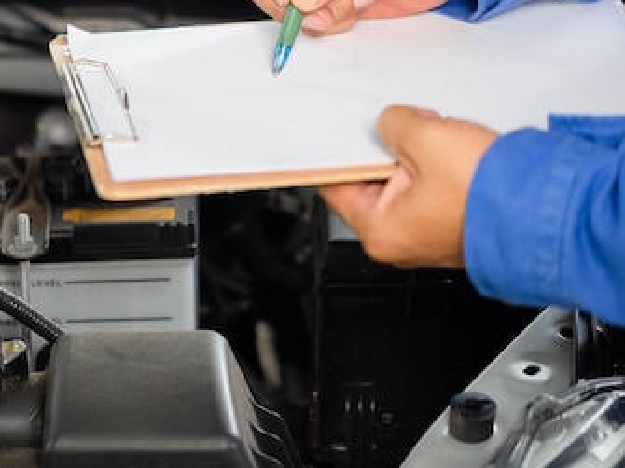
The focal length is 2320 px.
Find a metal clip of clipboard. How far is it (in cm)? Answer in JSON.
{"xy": [86, 107], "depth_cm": 111.8}
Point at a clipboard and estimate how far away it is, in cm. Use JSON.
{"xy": [413, 75], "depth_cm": 117.7}
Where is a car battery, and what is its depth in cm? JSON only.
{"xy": [62, 276], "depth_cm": 141.0}
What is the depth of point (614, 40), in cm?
122.3
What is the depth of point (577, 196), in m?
1.028
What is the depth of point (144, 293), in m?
1.417
